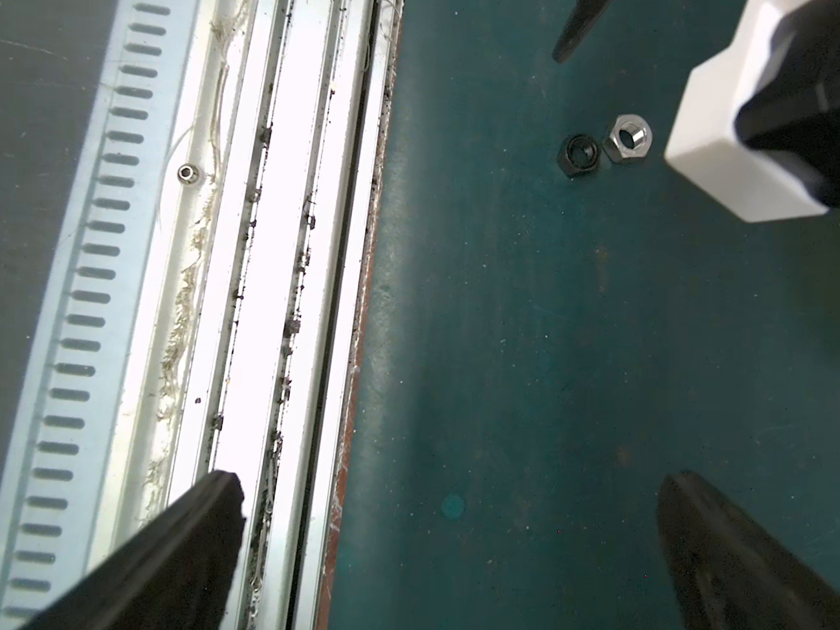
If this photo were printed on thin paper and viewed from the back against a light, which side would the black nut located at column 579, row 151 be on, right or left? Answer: Left.
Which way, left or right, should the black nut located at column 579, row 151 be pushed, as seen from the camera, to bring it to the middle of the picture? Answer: Left.
